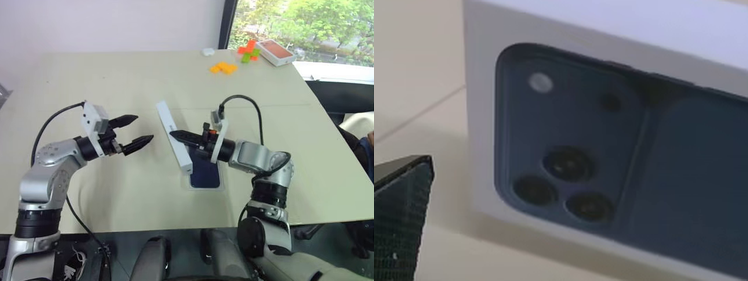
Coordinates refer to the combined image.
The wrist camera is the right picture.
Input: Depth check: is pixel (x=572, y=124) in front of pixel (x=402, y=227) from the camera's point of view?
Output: no
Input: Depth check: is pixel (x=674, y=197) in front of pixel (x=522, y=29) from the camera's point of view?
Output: no
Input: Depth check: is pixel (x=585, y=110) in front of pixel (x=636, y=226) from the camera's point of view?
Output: yes
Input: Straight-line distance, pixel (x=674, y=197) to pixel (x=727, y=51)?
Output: The distance separating pixel (x=674, y=197) and pixel (x=727, y=51) is roughly 2.1 inches.
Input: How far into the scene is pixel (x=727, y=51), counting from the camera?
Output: In this image, the depth of pixel (x=727, y=51) is roughly 5.4 inches.
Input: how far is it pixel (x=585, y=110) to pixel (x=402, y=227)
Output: The real-world distance between pixel (x=585, y=110) and pixel (x=402, y=227) is approximately 3.2 inches.
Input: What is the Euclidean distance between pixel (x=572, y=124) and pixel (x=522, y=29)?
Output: In the real scene, pixel (x=572, y=124) and pixel (x=522, y=29) are separated by 1.3 inches, point to point.
